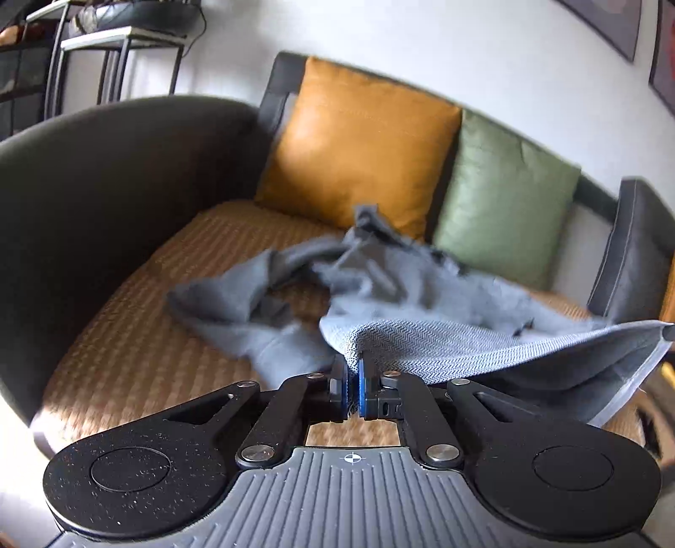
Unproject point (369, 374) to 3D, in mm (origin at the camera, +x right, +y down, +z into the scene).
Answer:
(8, 31, 109)

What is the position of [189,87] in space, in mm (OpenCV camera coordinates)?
(-503, -634, 750)

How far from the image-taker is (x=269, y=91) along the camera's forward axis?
28.42 inches

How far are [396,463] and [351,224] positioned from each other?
2.329 ft

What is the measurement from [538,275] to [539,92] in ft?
1.970

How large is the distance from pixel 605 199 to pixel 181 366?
126.4cm

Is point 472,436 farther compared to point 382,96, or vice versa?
point 382,96

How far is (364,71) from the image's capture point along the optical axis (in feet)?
2.382

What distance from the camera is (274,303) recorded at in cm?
37.4

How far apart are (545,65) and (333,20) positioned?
2.226 ft

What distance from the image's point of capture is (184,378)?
284 millimetres

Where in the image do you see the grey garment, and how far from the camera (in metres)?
[422,295], 0.527 metres

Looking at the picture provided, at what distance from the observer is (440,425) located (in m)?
0.069

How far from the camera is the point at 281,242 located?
0.611 m

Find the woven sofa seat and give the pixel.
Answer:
(127, 337)

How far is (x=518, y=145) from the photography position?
0.691 meters

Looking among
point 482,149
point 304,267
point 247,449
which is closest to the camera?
point 247,449

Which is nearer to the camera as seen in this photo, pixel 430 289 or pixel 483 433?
pixel 483 433

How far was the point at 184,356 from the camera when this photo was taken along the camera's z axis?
1.007 ft
